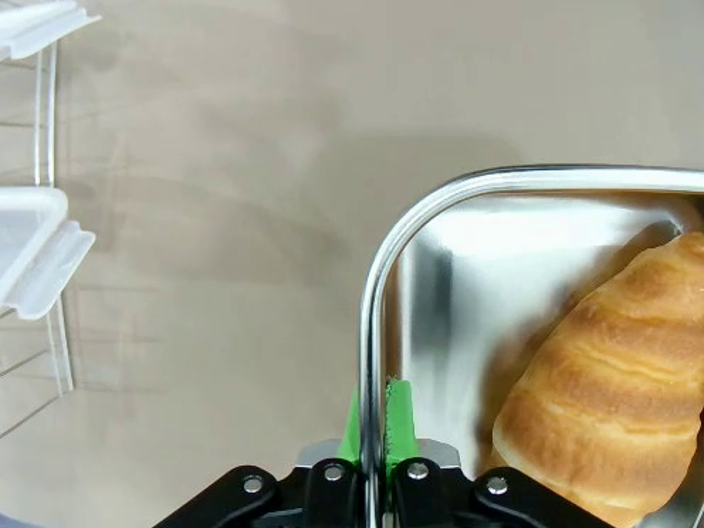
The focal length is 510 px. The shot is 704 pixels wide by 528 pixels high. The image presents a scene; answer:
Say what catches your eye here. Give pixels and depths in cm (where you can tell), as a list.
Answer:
- croissant (619, 382): 13.8 cm
- tub wall (378, 283)

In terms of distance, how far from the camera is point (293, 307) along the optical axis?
12.39 inches

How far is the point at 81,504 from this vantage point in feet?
1.168

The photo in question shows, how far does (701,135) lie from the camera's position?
28.3 centimetres

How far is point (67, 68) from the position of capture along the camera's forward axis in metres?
0.287

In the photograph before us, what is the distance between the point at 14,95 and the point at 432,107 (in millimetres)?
282

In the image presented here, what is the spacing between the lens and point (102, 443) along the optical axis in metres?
0.341

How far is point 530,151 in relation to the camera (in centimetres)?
29.1

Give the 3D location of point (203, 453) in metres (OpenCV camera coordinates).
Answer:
(-0.106, 0.134, 0.339)

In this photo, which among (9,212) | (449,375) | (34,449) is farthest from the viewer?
(34,449)

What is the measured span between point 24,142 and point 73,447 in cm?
23.1

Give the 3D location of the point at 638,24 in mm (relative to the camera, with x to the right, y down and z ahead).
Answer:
(183, -155, 270)

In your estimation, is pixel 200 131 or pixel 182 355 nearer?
pixel 200 131

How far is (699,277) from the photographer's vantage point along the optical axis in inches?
5.45

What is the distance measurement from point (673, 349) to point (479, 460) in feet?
0.291

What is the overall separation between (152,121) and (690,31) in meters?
0.358

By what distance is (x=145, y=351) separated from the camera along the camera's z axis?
32.4 cm

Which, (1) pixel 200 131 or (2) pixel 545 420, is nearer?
(2) pixel 545 420
